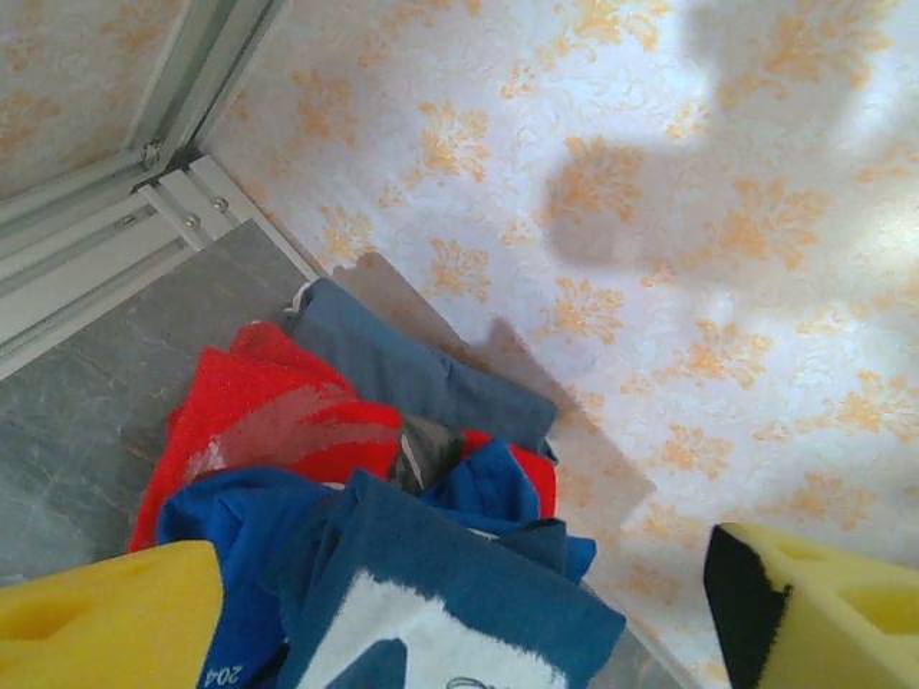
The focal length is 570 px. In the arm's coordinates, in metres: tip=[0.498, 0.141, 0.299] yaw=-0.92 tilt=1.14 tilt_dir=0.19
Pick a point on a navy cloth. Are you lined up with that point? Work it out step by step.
Navy cloth: at (397, 599)
Spot straight below the gripper: (75, 621)
Error right in the picture ≈ 0.082 m
Error up in the picture ≈ 0.005 m
Picture right, in the arm's axes = (cos(yaw), sin(yaw)) = (cos(-0.92), sin(-0.92)) = (0.606, -0.796)
Picture up, in the arm's axes = (-sin(yaw), cos(yaw)) = (0.796, 0.606)
Move = error right × picture right + error up × picture up = 0.082 × (0.606, -0.796) + 0.005 × (0.796, 0.606) = (0.054, -0.062) m
New position = tip + move = (0.498, 0.141) + (0.054, -0.062) = (0.552, 0.079) m
Distance to move = √(0.054² + (-0.062)²) = 0.082 m
Lined up (within 0.02 m)? 0.082 ≥ 0.02, so no
